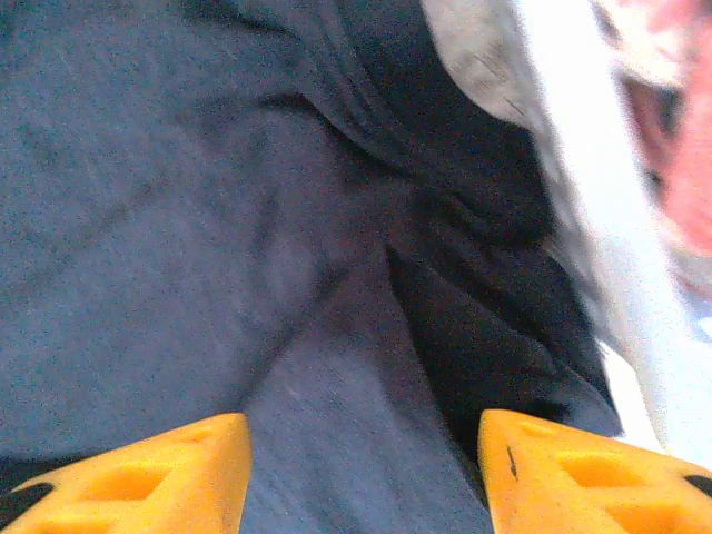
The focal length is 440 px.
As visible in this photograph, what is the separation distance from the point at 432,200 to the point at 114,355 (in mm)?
143

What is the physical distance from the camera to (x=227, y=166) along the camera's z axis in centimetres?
16.7

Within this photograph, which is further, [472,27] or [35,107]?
[35,107]

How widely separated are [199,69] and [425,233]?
0.107 metres

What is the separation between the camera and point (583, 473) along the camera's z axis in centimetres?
7.2

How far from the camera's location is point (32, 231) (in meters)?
0.183

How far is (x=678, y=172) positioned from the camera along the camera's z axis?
10.2cm

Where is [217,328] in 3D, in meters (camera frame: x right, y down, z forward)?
(-0.056, 0.024, 0.171)

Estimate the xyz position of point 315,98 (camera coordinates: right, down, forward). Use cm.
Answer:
(-1.6, -6.1, 15.8)

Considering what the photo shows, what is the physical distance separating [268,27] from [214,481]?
154 millimetres

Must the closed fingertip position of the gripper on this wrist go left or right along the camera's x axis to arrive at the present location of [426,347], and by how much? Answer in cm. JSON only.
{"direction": "right", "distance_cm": 2.3}

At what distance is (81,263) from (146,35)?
96mm

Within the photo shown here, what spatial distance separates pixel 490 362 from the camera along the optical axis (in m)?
0.150

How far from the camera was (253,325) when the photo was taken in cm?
16.8

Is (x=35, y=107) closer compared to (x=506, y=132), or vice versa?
(x=506, y=132)

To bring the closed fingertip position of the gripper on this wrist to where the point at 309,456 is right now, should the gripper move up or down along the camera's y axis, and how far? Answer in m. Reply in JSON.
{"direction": "down", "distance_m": 0.038}

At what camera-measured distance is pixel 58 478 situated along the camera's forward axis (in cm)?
6.5

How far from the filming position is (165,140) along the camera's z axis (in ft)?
0.559

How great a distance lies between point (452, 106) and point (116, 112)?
0.133m

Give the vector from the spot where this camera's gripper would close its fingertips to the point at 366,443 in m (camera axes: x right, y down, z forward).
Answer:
(0.002, 0.030, 0.069)

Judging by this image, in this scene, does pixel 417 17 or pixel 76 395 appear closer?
pixel 417 17

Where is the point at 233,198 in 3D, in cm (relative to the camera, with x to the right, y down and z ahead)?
(-4.8, -2.6, 16.7)

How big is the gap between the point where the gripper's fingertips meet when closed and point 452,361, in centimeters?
6.9

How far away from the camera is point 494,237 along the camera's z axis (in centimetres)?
15.4

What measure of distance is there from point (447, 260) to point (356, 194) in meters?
0.041
